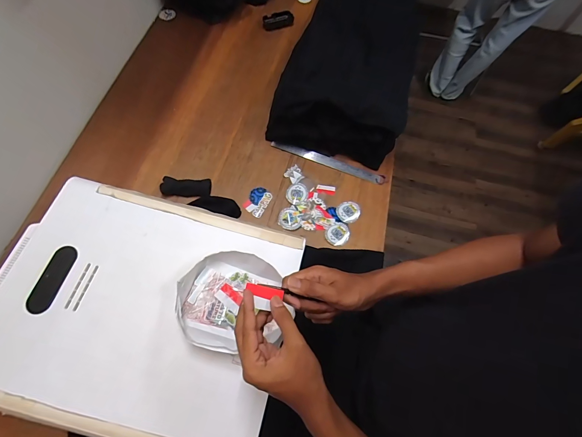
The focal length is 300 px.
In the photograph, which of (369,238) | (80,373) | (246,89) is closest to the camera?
(80,373)

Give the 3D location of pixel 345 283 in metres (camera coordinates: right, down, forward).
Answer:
(0.073, 0.088, 0.410)

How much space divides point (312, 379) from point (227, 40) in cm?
108.6

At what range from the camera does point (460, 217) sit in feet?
5.770

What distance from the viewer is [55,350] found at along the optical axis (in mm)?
503

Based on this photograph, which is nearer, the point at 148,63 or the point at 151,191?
the point at 151,191

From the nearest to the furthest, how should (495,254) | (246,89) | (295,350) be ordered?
(295,350), (495,254), (246,89)

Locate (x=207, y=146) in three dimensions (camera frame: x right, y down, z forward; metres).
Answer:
(-0.239, -0.208, 0.875)

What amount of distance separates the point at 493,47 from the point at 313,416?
2.186 metres

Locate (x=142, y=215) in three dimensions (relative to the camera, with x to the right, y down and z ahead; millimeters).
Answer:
(-293, -6, 599)

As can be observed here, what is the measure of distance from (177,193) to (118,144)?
0.854 feet

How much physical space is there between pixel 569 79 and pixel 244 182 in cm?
254.6

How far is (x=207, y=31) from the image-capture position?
1.077m

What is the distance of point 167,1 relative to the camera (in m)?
1.094

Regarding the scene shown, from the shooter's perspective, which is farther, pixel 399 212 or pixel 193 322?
pixel 399 212

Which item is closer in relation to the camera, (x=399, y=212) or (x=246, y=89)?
(x=246, y=89)

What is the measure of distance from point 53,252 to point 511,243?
2.484 ft

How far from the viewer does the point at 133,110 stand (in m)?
0.942

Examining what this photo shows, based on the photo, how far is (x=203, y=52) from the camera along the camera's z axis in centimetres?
102.5

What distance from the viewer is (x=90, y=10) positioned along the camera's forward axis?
90.1cm

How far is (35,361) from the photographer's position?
494 millimetres

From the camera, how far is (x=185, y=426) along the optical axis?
47.9 centimetres

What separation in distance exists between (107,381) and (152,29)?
43.00 inches
